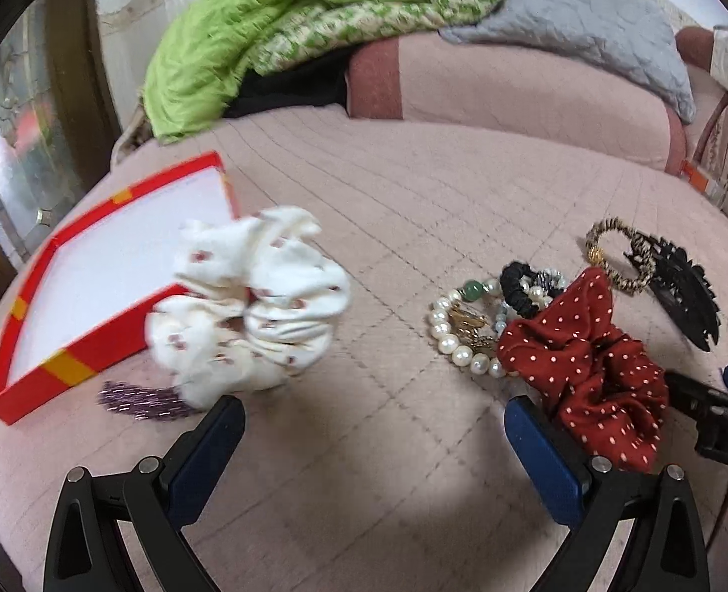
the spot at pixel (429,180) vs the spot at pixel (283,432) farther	the spot at pixel (429,180)
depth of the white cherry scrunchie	5.2 in
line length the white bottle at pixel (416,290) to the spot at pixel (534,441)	white bottle not visible
